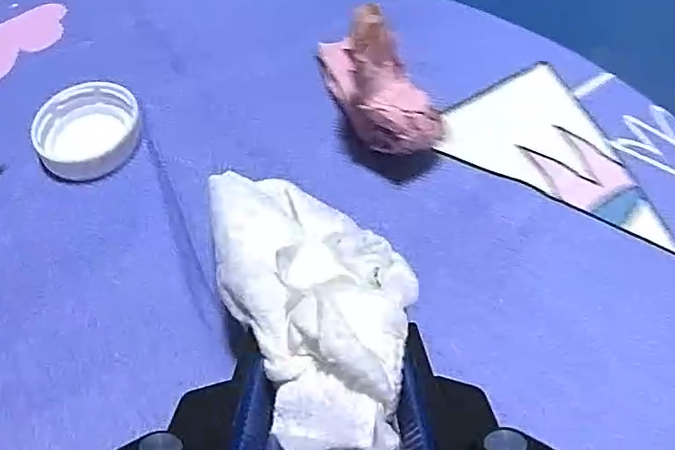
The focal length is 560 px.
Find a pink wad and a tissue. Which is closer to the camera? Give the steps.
Pink wad: at (364, 71), depth ≈ 17.4 cm
Tissue: at (323, 293), depth ≈ 10.7 cm
Depths: 10.7 < 17.4
Closer: tissue
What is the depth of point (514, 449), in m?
0.073
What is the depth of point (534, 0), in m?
0.341
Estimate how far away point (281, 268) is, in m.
0.113
